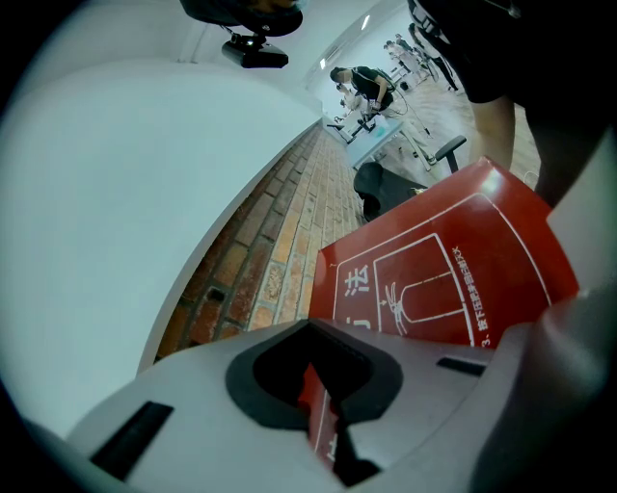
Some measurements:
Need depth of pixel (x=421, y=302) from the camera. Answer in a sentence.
From the viewpoint of this photo, pixel (x=421, y=302) is 8.1 centimetres away.
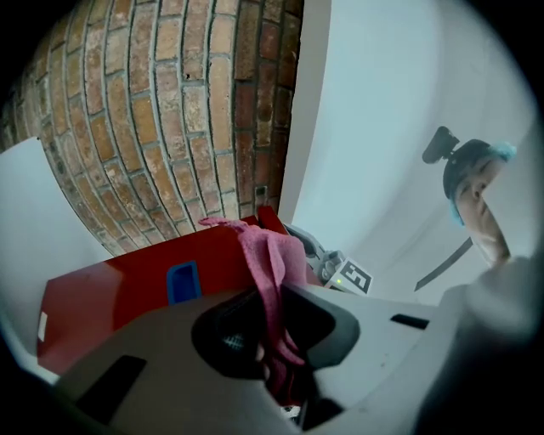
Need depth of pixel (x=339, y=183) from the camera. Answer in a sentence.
From the viewpoint of this photo, pixel (x=339, y=183) is 40.4 centimetres away.
